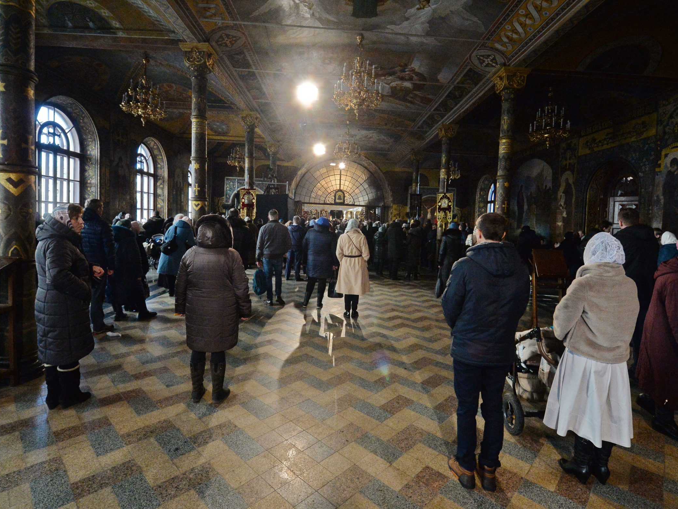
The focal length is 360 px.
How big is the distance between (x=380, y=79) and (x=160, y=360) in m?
9.54

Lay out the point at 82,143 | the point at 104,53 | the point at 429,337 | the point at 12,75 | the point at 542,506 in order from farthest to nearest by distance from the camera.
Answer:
the point at 82,143
the point at 104,53
the point at 429,337
the point at 12,75
the point at 542,506

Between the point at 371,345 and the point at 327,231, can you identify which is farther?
the point at 327,231

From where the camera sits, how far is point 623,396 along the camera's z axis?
2.15 metres

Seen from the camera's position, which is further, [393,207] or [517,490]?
[393,207]

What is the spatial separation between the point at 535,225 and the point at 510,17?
37.6 ft

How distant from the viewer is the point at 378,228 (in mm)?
12522

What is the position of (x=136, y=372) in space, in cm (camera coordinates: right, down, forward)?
(-216, 125, 384)

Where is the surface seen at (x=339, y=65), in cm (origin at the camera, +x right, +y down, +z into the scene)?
(3, -517, 977)

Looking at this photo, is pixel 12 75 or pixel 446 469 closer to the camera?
pixel 446 469

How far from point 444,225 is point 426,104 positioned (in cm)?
433

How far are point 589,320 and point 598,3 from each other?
6428mm

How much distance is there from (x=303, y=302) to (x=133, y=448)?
4.39 meters

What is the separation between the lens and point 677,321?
2.49 m

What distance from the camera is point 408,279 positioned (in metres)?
10.5

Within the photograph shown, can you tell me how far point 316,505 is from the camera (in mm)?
2110

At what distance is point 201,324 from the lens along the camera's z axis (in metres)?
3.06

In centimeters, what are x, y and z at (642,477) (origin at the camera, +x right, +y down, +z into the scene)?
(206, 151, 239)

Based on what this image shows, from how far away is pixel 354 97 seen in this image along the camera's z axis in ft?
27.5

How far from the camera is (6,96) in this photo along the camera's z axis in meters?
3.47

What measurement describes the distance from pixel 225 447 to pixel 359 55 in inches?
357

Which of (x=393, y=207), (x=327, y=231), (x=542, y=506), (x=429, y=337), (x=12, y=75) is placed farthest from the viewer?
(x=393, y=207)

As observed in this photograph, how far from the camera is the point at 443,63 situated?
30.0ft
